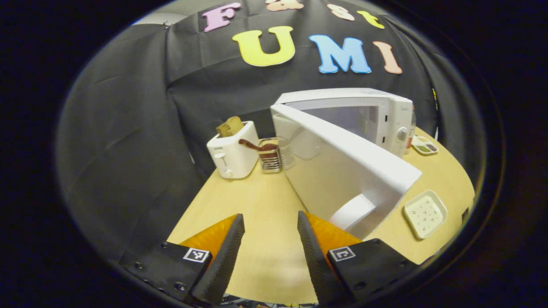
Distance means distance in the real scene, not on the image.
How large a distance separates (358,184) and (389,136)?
0.421 metres

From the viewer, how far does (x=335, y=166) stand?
0.160m

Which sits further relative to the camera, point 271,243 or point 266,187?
point 266,187

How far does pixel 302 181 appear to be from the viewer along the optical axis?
0.323 meters

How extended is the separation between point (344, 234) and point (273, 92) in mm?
843

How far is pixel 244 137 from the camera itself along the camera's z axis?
0.535m

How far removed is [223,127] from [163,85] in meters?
0.646

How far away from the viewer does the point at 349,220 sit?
105mm

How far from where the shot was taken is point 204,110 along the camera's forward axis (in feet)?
2.615

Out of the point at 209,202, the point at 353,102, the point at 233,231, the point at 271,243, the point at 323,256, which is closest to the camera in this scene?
the point at 323,256

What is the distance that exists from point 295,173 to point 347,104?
26.9 centimetres

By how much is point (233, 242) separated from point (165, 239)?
0.956 metres

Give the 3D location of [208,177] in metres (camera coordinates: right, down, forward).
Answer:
(-0.501, 0.203, 1.012)

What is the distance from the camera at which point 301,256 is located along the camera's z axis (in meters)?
0.242

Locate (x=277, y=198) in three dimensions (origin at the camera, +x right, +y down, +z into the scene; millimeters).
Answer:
(11, 159, 434)

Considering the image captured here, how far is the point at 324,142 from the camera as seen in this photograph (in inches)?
6.68

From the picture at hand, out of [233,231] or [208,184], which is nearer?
[233,231]

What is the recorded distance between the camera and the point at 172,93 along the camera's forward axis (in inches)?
27.57

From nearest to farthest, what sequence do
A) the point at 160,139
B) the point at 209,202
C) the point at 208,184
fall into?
the point at 209,202 < the point at 208,184 < the point at 160,139

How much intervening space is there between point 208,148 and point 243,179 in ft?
0.625

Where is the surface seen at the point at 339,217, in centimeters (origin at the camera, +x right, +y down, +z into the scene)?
(6.3, 6.8, 11.5)

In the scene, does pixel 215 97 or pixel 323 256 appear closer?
pixel 323 256

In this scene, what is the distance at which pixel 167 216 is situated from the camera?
0.625 m
